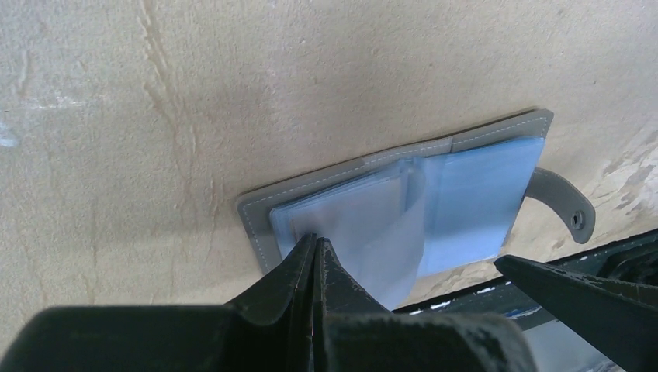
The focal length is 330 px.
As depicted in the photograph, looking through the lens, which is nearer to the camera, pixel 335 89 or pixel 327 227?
pixel 335 89

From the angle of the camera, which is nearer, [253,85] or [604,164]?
[253,85]

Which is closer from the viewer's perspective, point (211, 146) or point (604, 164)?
point (211, 146)

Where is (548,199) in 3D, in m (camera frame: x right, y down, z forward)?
(0.120, 0.006, 0.186)

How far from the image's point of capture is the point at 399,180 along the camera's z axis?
15.7 cm

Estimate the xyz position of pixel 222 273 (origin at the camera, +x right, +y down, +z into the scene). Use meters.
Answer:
(-0.056, 0.042, 0.165)

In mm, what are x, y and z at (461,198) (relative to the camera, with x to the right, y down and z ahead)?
(67, 5, 175)

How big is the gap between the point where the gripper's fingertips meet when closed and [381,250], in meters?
0.043

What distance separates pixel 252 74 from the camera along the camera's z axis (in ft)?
0.367

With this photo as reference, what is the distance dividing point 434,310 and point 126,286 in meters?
0.218

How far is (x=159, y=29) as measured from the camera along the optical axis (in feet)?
0.312

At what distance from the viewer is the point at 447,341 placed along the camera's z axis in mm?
32

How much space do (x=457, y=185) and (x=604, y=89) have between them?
3.89 inches

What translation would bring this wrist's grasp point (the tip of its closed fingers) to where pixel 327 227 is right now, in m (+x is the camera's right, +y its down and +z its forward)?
(0.005, -0.006, 0.006)

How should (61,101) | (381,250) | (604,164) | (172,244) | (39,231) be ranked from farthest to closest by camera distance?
(604,164)
(381,250)
(172,244)
(39,231)
(61,101)

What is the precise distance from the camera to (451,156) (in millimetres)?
158

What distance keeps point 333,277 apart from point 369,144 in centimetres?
6.9

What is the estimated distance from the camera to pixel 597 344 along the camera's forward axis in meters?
0.150

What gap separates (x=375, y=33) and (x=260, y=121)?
5.2 centimetres

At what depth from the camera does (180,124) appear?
114 mm

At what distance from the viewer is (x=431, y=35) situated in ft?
0.410

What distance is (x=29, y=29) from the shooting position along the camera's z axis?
0.086 metres

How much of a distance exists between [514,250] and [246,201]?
0.220 m

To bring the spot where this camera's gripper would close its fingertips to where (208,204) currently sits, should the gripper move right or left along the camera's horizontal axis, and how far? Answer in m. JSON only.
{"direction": "left", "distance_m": 0.044}

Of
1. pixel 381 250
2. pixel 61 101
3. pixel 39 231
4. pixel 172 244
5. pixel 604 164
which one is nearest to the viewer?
pixel 61 101

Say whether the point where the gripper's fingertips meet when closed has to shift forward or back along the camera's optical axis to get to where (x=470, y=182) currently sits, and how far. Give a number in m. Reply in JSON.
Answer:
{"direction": "forward", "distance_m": 0.021}

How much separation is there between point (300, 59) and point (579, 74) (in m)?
0.143
